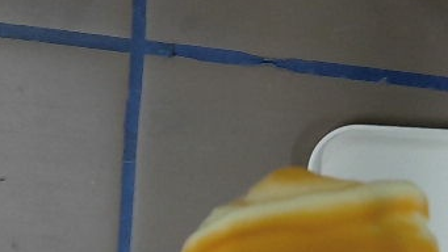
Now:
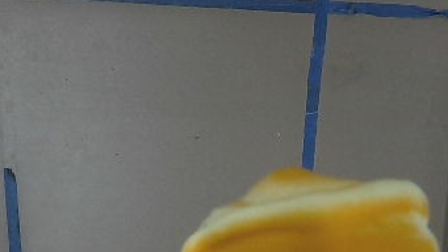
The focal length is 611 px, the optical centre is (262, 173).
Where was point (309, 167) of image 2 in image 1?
[127, 219]
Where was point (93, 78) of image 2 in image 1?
out of view
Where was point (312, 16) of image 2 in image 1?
[126, 55]
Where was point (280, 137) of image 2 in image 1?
[94, 185]
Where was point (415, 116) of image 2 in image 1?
[245, 173]
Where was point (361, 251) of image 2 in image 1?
moved
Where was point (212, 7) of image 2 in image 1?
[17, 38]
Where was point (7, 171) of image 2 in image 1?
out of view
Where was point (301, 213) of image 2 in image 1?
moved
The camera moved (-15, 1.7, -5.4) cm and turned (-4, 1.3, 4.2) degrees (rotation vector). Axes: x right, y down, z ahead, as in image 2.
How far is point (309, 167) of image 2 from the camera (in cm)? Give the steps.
Match in image 1: (127, 219)
Lens distortion: small
Without the rotation = (127, 219) rotated by (4, -1.3, -4.2) degrees = (115, 187)
Parallax in x = 115 - 309 = -194 px
Pixels from centre = 115 - 262 = -147 px
Depth = (focal length · move right - pixels from centre · move ahead) / parallax = (611 · (-15) - (-147) · (-5.4)) / (-194) = (-9165 - 793.8) / (-194) = -9958.8 / (-194) = 51.3 cm
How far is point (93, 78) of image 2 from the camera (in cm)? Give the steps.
Match in image 1: out of view, so can't triangulate
Depth ≈ 48.3 cm
